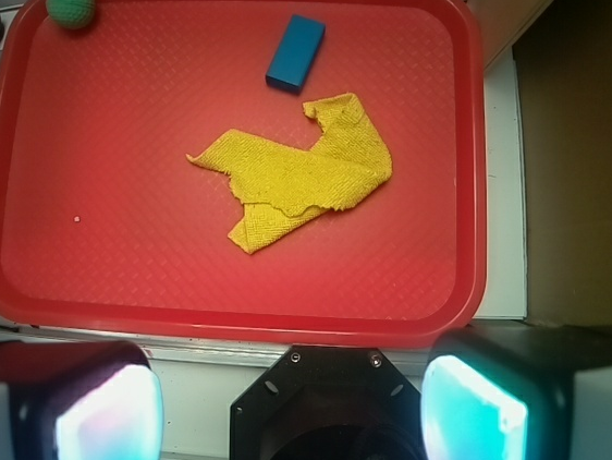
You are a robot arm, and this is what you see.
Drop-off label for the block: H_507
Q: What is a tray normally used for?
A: It is used for carrying or holding items.
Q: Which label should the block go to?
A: H_507
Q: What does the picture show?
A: A red tray holds a crumpled yellow cloth, a blue block and a green ball, with part of a black gripper at the bottom edge.
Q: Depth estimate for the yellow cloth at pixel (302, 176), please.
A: ~29.3 centimeters
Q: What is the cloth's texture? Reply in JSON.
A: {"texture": "ribbed, woven"}
